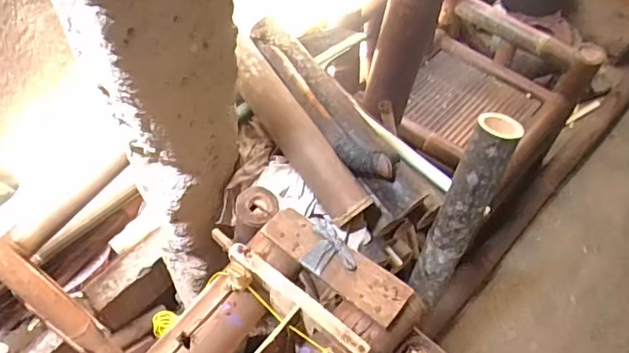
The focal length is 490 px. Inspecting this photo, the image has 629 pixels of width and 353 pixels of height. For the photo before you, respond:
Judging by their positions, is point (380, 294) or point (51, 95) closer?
point (380, 294)

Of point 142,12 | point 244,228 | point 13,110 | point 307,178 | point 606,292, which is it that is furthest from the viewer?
point 606,292

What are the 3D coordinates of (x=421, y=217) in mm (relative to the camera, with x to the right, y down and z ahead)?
(183, 71, 864)

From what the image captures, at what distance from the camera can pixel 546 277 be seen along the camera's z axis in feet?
5.40

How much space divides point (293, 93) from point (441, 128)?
83.3cm

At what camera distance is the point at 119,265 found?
1.20 m

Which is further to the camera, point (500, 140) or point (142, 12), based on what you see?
point (500, 140)

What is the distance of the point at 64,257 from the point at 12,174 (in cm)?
40.5

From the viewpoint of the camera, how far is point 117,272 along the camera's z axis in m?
1.19

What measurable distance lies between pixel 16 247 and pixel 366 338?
2.396ft

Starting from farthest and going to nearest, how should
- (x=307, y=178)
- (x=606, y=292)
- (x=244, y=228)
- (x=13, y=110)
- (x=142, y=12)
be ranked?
(x=606, y=292) → (x=13, y=110) → (x=307, y=178) → (x=244, y=228) → (x=142, y=12)

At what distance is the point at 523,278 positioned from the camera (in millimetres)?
1636

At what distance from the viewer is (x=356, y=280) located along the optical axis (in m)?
0.56

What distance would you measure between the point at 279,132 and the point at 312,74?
0.12 m

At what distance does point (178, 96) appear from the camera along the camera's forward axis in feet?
2.12

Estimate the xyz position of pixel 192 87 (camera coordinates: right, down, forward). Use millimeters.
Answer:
(-164, -119, 652)

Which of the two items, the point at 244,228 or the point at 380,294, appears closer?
the point at 380,294

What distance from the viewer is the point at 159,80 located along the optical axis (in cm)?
59.4

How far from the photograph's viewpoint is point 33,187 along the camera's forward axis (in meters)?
1.43

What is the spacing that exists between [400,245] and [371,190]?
426 mm

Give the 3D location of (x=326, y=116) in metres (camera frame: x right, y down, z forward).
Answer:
(0.020, -0.102, 0.846)

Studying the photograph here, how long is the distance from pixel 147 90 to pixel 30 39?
0.79 meters

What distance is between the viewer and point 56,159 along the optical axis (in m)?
1.43
